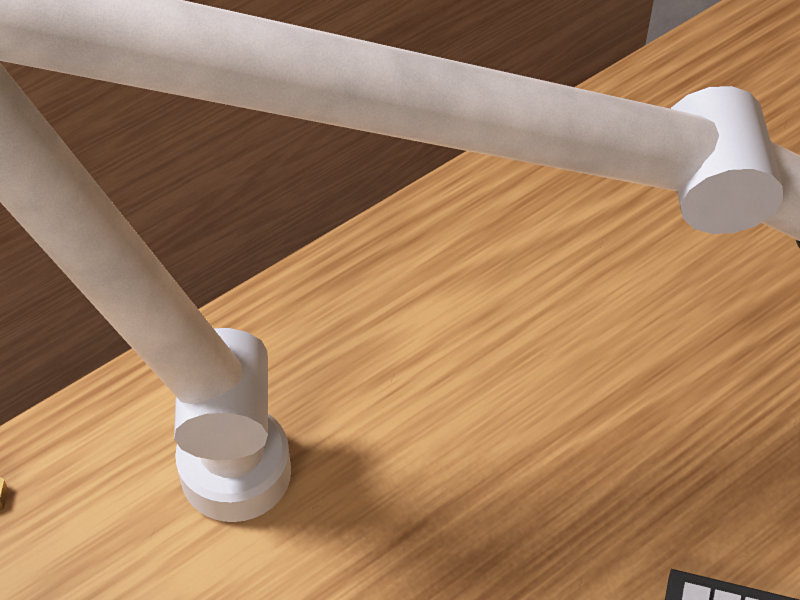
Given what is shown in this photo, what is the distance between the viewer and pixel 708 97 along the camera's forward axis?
815 millimetres

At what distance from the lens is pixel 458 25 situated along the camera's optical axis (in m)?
1.573

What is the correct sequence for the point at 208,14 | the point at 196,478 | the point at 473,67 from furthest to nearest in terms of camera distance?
1. the point at 196,478
2. the point at 473,67
3. the point at 208,14

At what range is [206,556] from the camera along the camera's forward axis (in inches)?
37.39

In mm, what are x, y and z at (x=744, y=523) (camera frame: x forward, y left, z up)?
(964, -226, -146)

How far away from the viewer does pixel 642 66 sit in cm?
120.9

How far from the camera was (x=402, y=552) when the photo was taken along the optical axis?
952 millimetres

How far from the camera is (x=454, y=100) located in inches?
28.53

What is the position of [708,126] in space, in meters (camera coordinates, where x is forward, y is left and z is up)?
(0.798, -0.167, 0.094)

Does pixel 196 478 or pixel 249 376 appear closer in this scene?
pixel 249 376

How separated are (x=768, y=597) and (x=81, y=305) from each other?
80.9cm

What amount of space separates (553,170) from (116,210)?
46.7 cm

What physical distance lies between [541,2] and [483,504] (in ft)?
2.711

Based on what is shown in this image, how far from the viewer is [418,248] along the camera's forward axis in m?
1.097

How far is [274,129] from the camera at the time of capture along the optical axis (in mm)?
1491

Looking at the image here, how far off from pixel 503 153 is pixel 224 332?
0.234 m

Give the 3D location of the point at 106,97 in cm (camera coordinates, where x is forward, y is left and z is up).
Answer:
(130.5, 26.0, 18.0)

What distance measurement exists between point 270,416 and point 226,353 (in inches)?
4.64

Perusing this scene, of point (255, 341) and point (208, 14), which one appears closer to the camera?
point (208, 14)

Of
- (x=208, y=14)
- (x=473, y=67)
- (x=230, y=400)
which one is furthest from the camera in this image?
(x=230, y=400)

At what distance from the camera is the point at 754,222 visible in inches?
32.31

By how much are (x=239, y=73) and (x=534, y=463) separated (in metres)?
0.413

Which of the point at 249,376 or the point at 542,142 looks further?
the point at 249,376
